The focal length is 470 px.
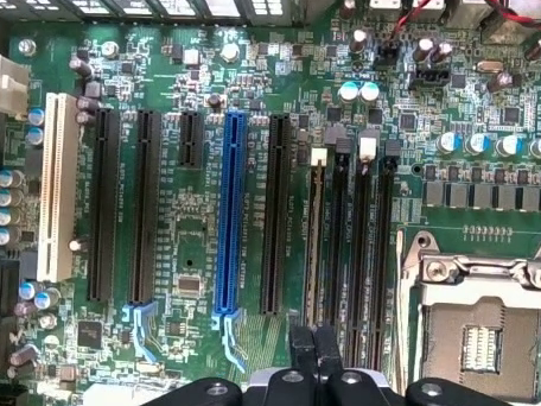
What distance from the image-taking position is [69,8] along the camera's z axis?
21.3cm

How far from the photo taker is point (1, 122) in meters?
0.23

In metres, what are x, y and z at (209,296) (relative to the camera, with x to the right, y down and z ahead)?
(-0.029, 0.044, 0.220)

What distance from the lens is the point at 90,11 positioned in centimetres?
21.5

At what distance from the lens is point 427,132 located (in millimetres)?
212

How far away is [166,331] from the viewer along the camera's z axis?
0.726 feet

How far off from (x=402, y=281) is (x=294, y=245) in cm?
5.1

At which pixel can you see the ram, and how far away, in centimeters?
(316, 240), 21.2 centimeters

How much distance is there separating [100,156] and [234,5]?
90 mm

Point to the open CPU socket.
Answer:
(483, 334)

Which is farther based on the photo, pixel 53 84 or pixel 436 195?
pixel 53 84

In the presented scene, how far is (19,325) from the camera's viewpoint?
0.741 feet

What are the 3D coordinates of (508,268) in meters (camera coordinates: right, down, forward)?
(0.105, 0.029, 0.204)

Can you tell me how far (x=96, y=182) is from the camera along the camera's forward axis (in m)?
0.21

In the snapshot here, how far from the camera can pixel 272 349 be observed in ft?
0.71

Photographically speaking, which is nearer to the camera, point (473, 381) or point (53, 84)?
point (473, 381)

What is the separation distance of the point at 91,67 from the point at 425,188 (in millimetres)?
167

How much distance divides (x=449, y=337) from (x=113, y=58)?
203 millimetres
